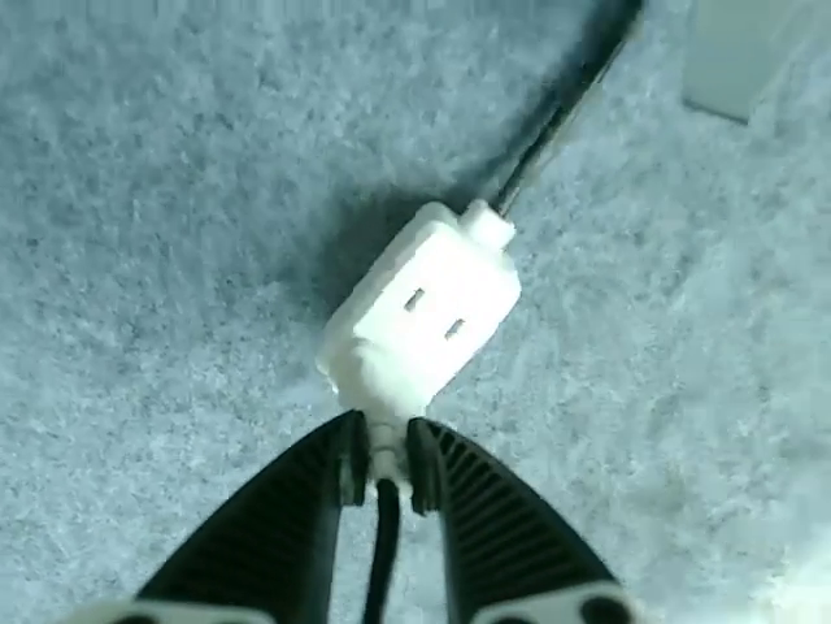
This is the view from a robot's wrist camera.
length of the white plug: 5.3 cm
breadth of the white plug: 2.9 cm
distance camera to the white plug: 12.3 cm
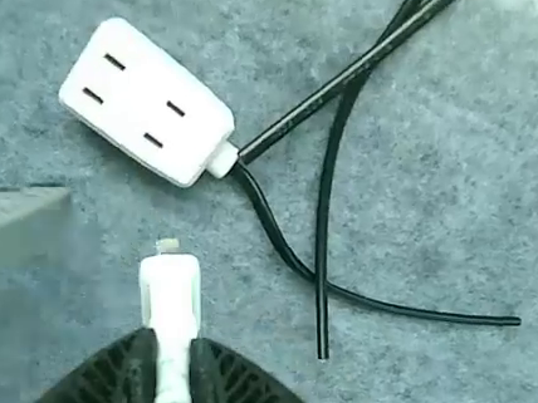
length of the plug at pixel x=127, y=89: 5.7 cm
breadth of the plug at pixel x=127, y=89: 3.1 cm
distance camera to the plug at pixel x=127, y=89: 17.0 cm
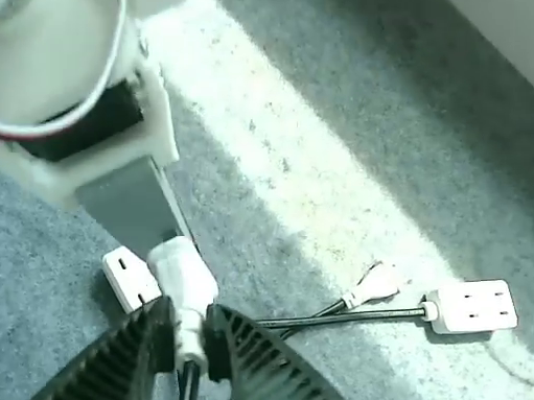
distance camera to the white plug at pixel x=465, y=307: 28.9 cm
